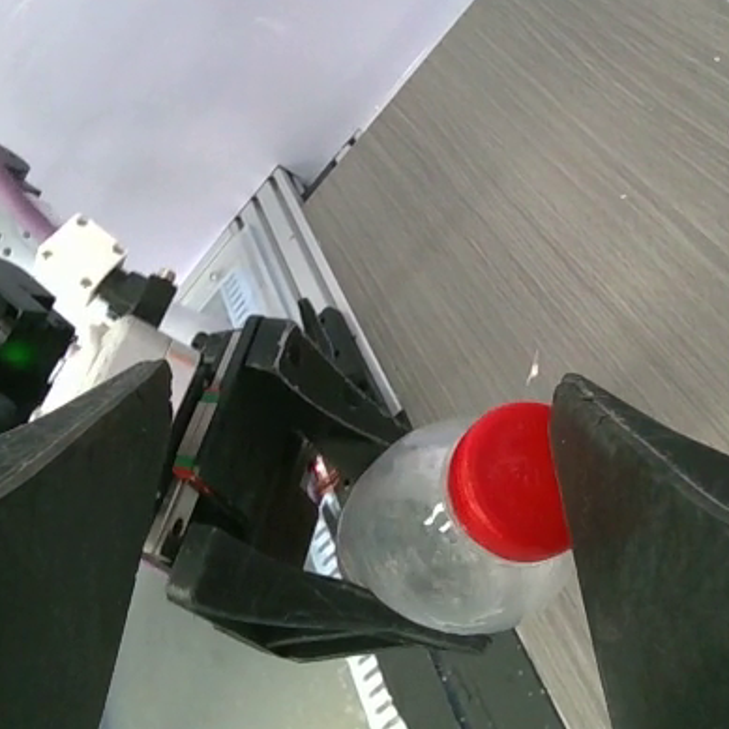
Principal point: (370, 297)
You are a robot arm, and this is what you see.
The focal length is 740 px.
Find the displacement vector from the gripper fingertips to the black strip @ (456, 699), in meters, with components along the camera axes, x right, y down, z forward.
0.055, 0.225, 0.290
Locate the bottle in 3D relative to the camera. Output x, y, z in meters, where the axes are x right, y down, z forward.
0.023, 0.047, 0.145
